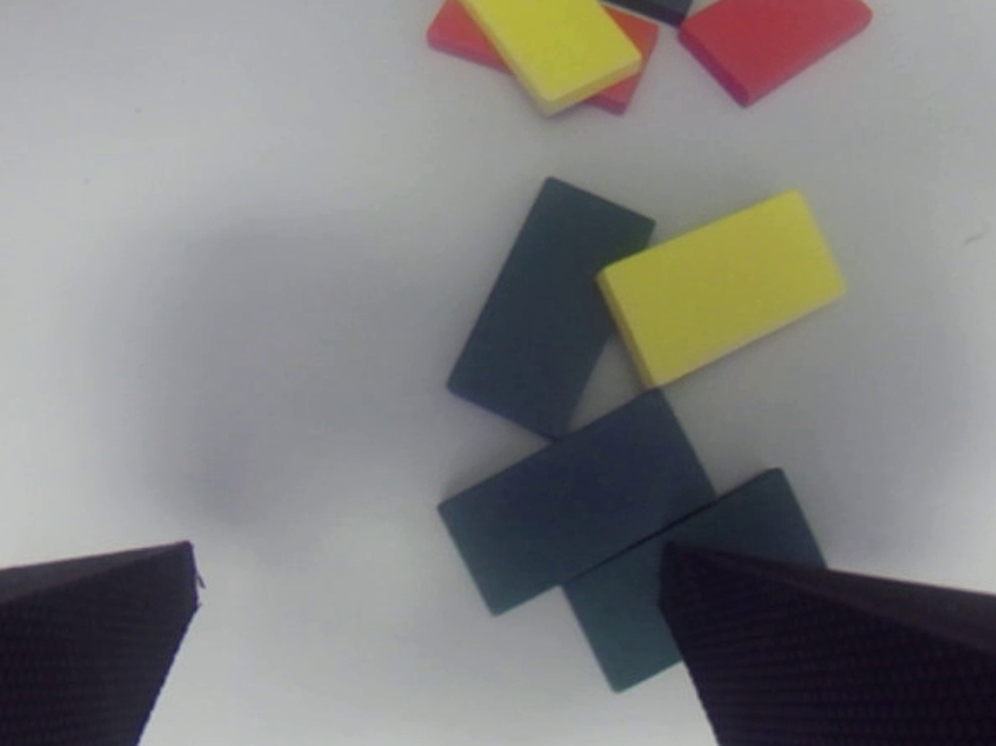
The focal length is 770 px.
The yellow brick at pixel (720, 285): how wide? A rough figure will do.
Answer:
About 21 millimetres, judging by the image.
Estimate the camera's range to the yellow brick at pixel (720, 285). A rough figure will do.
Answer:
Roughly 122 millimetres from the viewpoint.
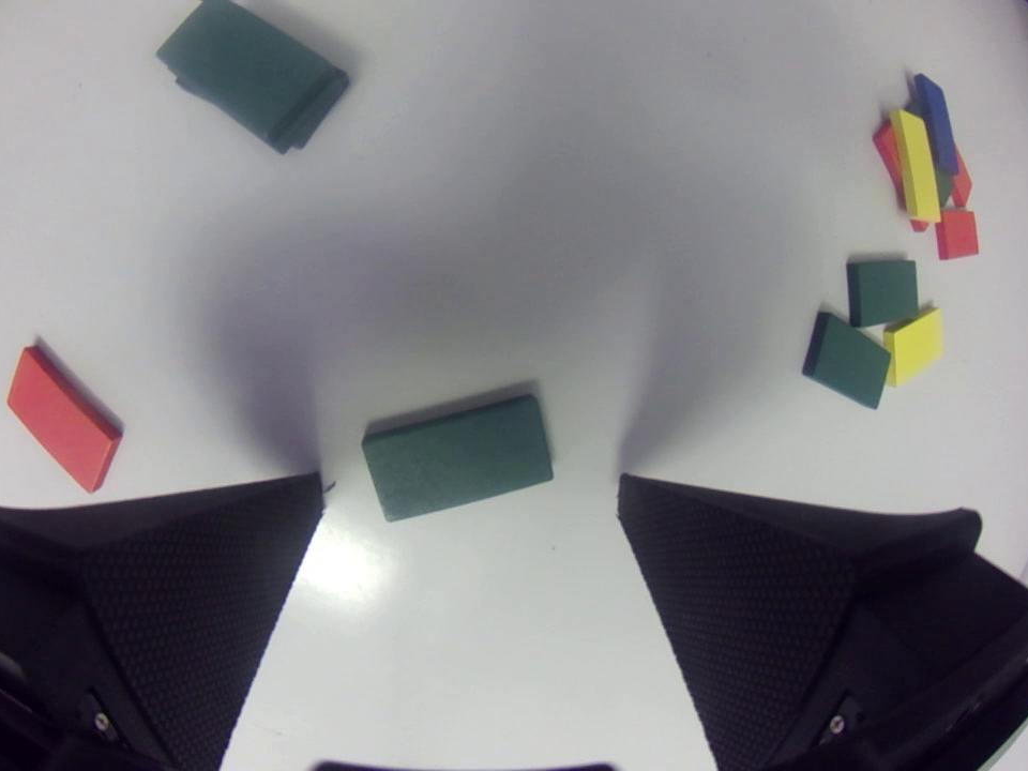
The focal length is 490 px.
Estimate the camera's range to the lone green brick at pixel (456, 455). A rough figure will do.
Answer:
Roughly 113 millimetres from the viewpoint.
